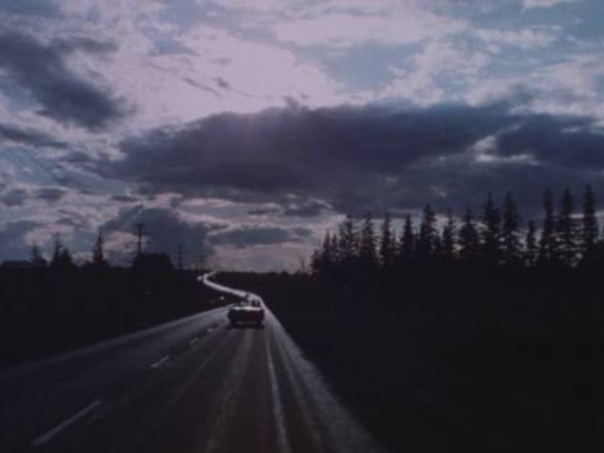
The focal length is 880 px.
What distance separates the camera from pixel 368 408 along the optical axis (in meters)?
14.2

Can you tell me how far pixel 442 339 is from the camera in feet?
101

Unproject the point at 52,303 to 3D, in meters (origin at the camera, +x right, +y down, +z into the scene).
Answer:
(-17.15, 5.31, 60.76)

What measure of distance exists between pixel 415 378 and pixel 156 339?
20141 millimetres

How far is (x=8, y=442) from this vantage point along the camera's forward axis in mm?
10614

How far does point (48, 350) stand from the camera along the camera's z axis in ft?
98.0

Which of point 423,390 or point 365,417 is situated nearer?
point 365,417

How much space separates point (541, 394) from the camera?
15539 millimetres

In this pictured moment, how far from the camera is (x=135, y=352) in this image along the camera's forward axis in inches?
1108

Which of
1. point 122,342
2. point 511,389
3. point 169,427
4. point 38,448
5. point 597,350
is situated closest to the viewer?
point 38,448

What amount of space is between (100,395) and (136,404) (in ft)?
4.98

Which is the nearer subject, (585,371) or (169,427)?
(169,427)

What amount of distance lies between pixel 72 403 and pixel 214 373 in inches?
258

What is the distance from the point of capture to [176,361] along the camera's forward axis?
80.4 ft

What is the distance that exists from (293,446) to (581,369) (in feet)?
29.8

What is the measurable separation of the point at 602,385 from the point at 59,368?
13.4m

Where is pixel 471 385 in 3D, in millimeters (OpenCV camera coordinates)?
(3252, 3058, 16950)

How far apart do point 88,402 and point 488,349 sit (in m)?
12.2

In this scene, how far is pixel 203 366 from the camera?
22843mm

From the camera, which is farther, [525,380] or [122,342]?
[122,342]

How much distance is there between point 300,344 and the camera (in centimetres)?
3384

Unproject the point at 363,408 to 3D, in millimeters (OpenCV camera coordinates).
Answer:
(984, 2931, 14229)

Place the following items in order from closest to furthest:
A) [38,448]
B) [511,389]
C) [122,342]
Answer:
[38,448], [511,389], [122,342]
